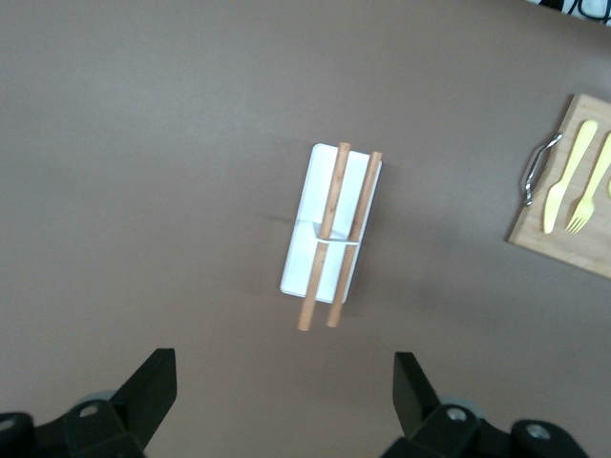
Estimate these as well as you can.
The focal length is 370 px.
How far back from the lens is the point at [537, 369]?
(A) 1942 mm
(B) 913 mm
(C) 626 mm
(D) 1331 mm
C
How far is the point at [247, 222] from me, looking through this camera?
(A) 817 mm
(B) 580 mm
B
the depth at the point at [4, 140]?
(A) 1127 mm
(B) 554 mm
B
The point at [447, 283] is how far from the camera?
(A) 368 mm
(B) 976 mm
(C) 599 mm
C
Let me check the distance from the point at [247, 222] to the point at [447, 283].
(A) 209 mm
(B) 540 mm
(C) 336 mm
C
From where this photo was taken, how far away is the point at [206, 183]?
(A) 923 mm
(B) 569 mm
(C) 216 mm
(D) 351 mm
B
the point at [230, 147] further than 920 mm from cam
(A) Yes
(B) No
B
